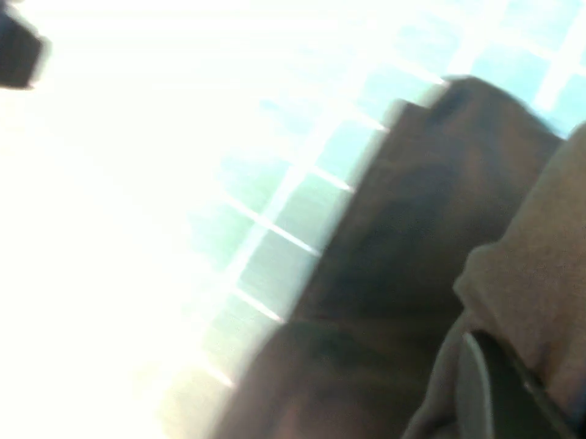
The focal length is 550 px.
Camera distance of the spot at pixel (39,252)?
32.3 centimetres
For this image, determine the depth of the spot at pixel (111,406).
28.3 centimetres
Looking at this photo, what's the depth of the spot at pixel (37,85)?
36.3 centimetres
Report the depth value at the spot at pixel (198,199).
31.2 centimetres
At what distance from the camera does the spot at pixel (467,124) appear?
27.0 centimetres
How far is it from the spot at pixel (39,252) over to the spot at pixel (492,167)?
24.9 centimetres
Please estimate how far the spot at pixel (111,406) lies from the spot at pixel (198,199).
11.6 centimetres
